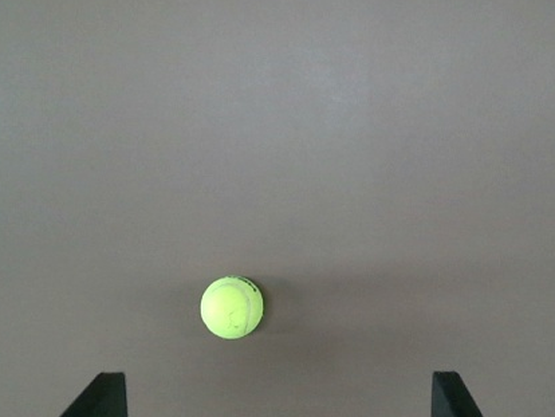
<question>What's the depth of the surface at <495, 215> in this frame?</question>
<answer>55.4 centimetres</answer>
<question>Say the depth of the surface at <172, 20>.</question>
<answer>57.3 centimetres</answer>
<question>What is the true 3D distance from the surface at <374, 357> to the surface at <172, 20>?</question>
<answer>43.6 centimetres</answer>
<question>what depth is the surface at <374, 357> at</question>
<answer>58.1 centimetres</answer>
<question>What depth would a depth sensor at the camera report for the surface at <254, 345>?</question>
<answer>59.5 centimetres</answer>
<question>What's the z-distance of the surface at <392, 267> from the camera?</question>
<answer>57.0 centimetres</answer>
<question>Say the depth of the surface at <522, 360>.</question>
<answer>56.3 centimetres</answer>
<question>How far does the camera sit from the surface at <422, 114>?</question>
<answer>55.4 centimetres</answer>
